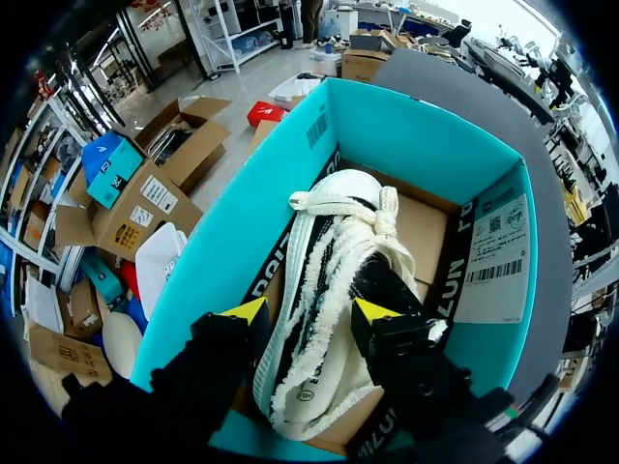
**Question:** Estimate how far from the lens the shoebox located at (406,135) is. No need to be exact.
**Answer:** Close to 18 cm.

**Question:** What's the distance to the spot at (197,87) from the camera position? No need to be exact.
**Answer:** Estimated at 210 cm.

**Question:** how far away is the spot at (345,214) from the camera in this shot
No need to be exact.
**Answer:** It's about 15 cm away.

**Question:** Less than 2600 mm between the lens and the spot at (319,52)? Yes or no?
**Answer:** Yes

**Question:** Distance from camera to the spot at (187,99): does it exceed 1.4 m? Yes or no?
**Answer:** Yes

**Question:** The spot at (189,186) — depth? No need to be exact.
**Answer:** About 125 cm from the camera.

